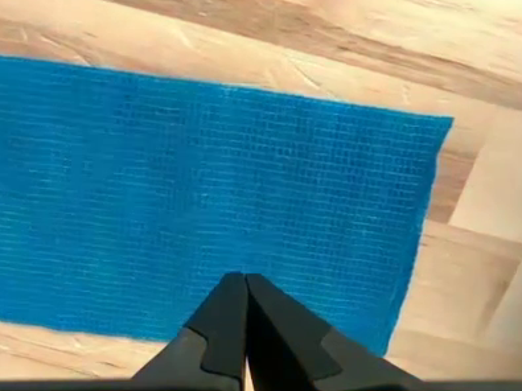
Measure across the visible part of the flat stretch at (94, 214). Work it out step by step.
True size: about 10.0 cm
Opposite edges: (79, 330), (114, 71)
Apparent size = sqrt((114 - 79)^2 + (330 - 71)^2) = 261 px
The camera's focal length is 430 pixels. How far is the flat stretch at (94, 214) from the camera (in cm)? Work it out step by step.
Depth = focal length * true size / apparent size = 430 * 10.0 / 261 = 16.5 cm
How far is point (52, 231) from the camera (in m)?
0.160
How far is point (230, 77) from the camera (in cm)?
14.3
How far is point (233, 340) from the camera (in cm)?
7.0
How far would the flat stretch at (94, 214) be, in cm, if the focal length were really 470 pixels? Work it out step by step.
Depth = focal length * true size / apparent size = 470 * 10.0 / 261 = 18.0 cm
